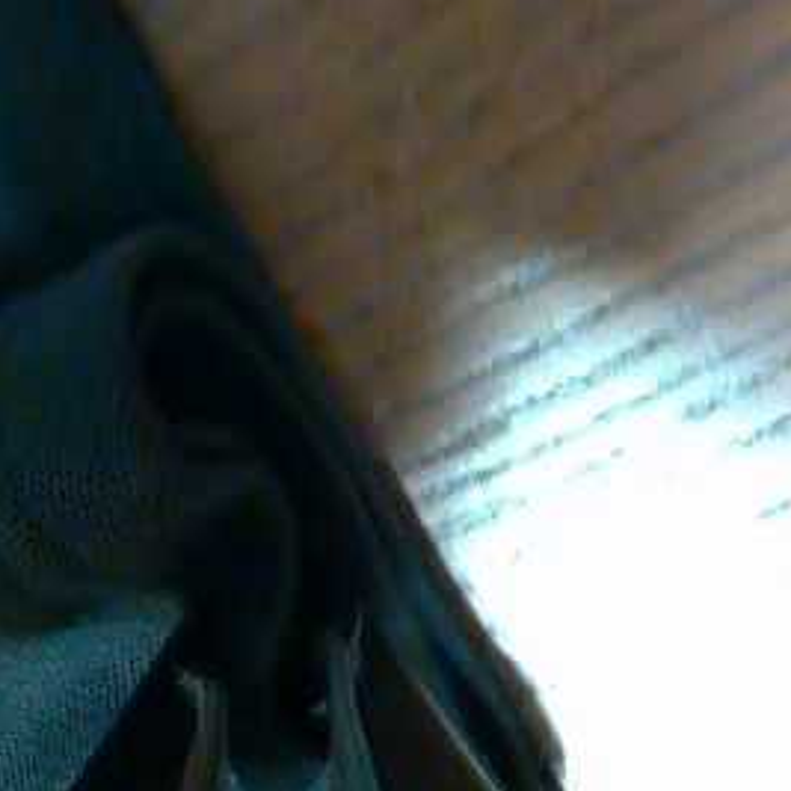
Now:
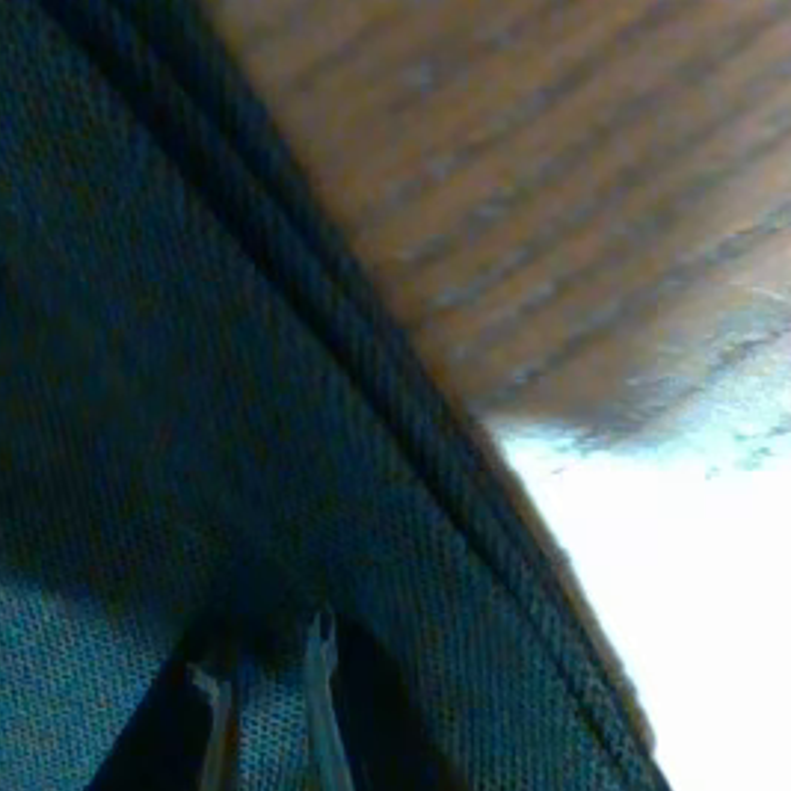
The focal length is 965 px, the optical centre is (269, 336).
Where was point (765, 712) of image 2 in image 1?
out of view
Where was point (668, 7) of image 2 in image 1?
[745, 233]
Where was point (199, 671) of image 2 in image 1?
on the gripper
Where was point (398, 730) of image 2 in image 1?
on the gripper
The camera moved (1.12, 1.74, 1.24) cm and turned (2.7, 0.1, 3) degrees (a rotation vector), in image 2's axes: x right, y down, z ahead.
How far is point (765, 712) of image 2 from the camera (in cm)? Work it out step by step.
Same point in image 1: out of view, so can't triangulate
Depth ≈ 9.3 cm
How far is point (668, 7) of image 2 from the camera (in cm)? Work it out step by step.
Same point in image 1: (745, 233)
Lens distortion: small
With the camera's turn undone = (745, 233) rotated by (-2.7, -0.1, -3) degrees = (736, 254)
Shift in y = 254 − 7 = 247 px
Pixels from centre = 254 − 336 = -82 px
Depth = (focal length × move down − pixels from centre × move ahead) ÷ shift = (965 × 1.74 − (-82) × 1.24) ÷ 247 = (1679.1 − (-101.68)) ÷ 247 = 1780.78 ÷ 247 = 7.2 cm
